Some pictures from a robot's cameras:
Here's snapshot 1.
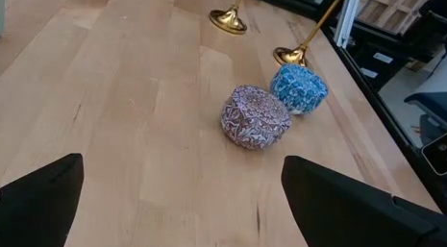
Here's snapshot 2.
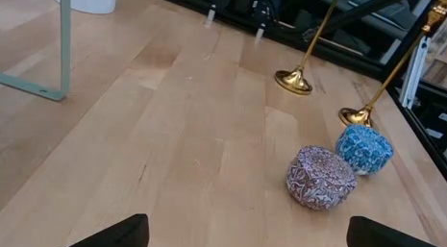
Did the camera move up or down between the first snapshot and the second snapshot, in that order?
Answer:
up
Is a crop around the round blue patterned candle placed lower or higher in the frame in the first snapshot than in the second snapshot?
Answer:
higher
